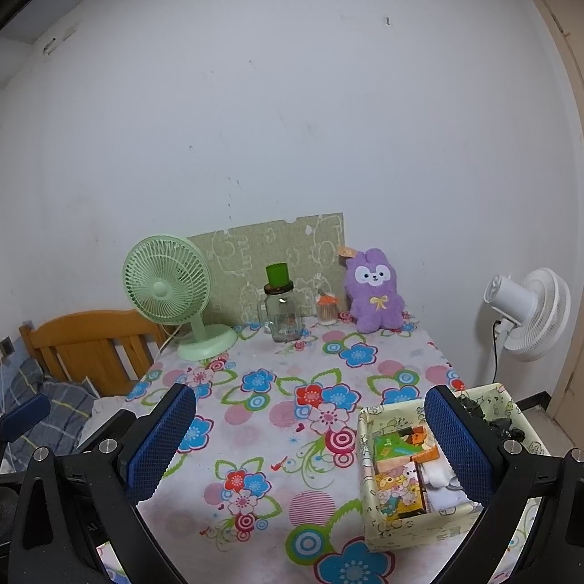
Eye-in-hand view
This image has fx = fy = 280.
Left or right: which way does the white fan at pixel <535, 307> travel to reach the purple plush rabbit at pixel <370, 280> in this shot?
Answer: Left
Is the purple plush rabbit at pixel <370, 280> too wide for fingers limited to a 50 mm opening?
Answer: Yes
Imagine someone sliding the purple plush rabbit at pixel <370, 280> over to the green desk fan at pixel <168, 282>. Right or left, in the image?
Answer: Left
which direction does the green lid at pixel <278, 274> need to be dragged to reach the green desk fan at pixel <168, 282>, right or left?
Answer: Left
